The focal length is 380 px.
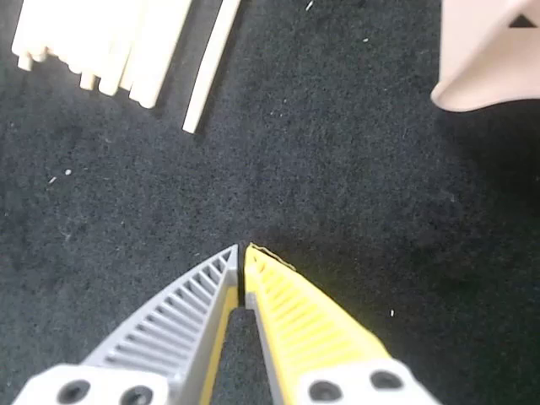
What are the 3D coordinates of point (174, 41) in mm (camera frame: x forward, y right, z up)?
(142, -32, 57)

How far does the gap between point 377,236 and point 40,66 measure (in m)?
0.14

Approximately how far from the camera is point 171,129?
0.469 ft

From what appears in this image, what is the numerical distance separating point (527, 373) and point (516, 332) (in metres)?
0.01

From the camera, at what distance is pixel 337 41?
0.14m

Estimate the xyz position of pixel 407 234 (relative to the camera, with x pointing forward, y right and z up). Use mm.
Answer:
(130, 49, -12)

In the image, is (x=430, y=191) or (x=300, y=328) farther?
(x=430, y=191)

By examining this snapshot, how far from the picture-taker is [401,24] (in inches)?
5.33

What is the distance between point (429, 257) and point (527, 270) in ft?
0.10

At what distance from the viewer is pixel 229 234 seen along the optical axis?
0.14 m

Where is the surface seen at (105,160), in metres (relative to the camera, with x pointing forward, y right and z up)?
(0.145, -0.059, 0.014)

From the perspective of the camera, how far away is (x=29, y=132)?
151 mm

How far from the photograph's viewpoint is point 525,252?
0.408ft

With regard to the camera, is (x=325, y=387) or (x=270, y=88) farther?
(x=270, y=88)

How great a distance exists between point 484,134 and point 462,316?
6.1 centimetres

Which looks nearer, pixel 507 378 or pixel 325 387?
pixel 325 387

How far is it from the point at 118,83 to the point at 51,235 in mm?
63

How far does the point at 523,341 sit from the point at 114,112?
0.533ft

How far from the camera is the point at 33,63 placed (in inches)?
5.99

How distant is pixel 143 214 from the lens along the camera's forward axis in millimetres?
142

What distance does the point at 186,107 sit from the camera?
143mm
